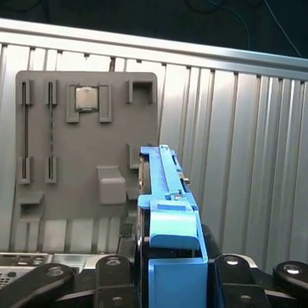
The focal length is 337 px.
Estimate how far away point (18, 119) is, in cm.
48.3
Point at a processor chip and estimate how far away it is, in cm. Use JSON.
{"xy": [85, 97], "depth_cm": 48.8}
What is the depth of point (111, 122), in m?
0.50
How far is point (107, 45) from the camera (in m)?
0.51
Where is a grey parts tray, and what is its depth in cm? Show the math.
Position in the image: (85, 155)
Edge pixels: (85, 218), (87, 72)
Span in the image = √((87 - 85)² + (218 - 72)²) = 146 px
Physical span ≈ 21.6 cm
Depth = focal length × physical span / span in the image = 337 × 21.6 / 146 = 49.9 cm
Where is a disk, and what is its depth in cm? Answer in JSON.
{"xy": [164, 189], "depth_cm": 14.7}
